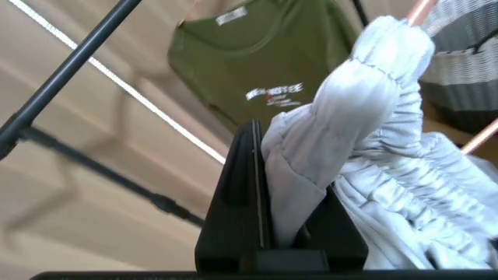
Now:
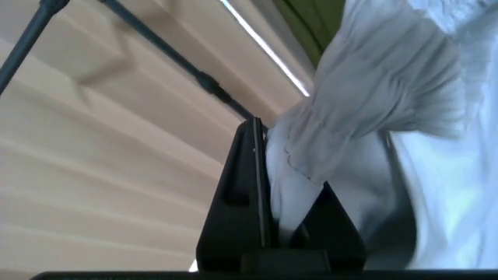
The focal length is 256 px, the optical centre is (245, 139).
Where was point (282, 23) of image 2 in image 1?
[226, 132]
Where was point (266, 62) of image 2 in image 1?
[216, 167]
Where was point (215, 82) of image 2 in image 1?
[171, 201]
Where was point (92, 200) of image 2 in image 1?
out of view
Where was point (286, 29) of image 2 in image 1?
[230, 137]
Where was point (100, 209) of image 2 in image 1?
out of view
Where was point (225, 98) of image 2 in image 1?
[183, 214]
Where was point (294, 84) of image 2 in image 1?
hidden
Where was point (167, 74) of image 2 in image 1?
[116, 196]
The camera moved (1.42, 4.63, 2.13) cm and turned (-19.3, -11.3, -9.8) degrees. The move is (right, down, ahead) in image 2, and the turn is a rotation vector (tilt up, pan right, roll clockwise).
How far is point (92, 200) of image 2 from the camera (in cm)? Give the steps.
Same point in image 1: out of view, so can't triangulate
Estimated depth ≈ 85.9 cm
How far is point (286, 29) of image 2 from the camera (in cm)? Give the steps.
Same point in image 1: (230, 137)
Lens distortion: small
With the camera's turn undone = (230, 137) rotated by (19.3, 11.3, 9.8) degrees = (290, 49)
Disparity in y = 49 − 29 = 20 px
Pixels from centre = 49 − 139 = -90 px
Depth = (focal length × move down − pixels from centre × move ahead) / disparity = (256 × 4.63 − (-90) × 2.13) / 20 = (1185.28 − (-191.7)) / 20 = 1376.98 / 20 = 68.8 cm
